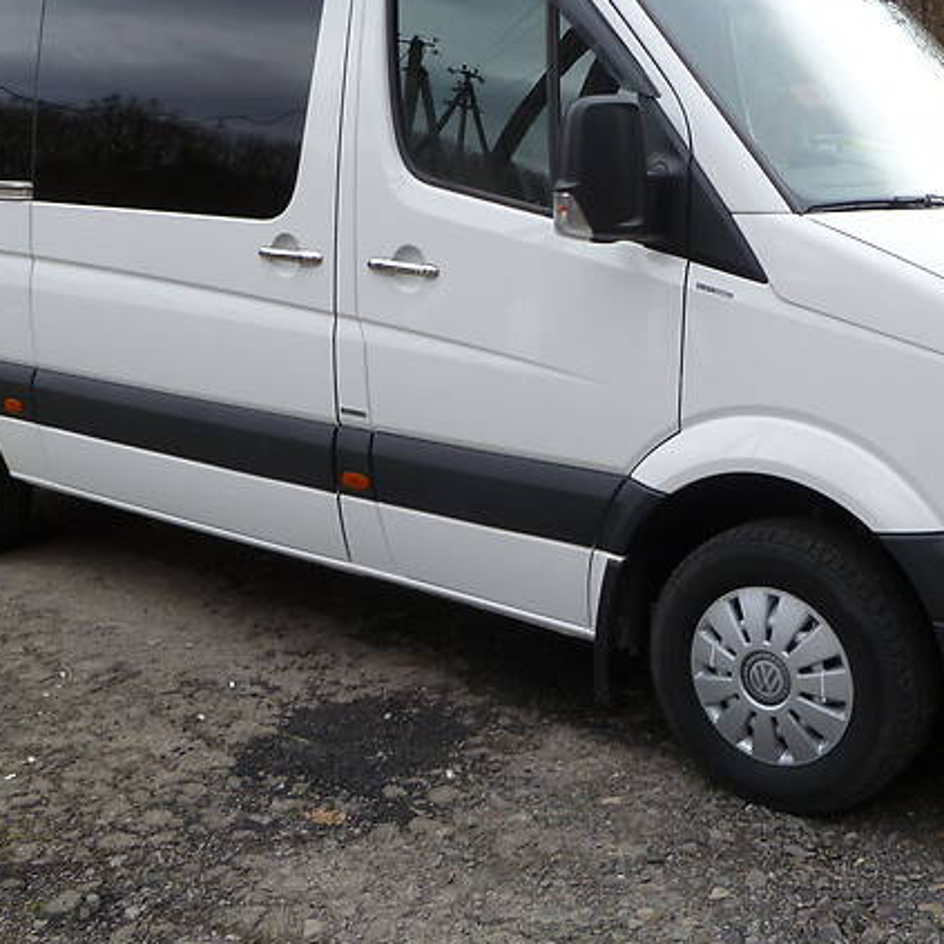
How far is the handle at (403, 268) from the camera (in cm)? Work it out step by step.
Opposite edges: (366, 264), (439, 272)
Actual size: about 20.1 cm
Size in pixels = sqrt((439 - 366)^2 + (272 - 264)^2) = 73 px
Focal length: about 1450 px
Depth = focal length * actual size / size in pixels = 1450 * 20.1 / 73 = 399.2 cm
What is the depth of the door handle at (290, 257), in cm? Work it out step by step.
Opposite edges: (257, 251), (323, 259)
Actual size: about 19.4 cm
Size in pixels = sqrt((323 - 257)^2 + (259 - 251)^2) = 66 px
Depth = focal length * actual size / size in pixels = 1450 * 19.4 / 66 = 426.2 cm
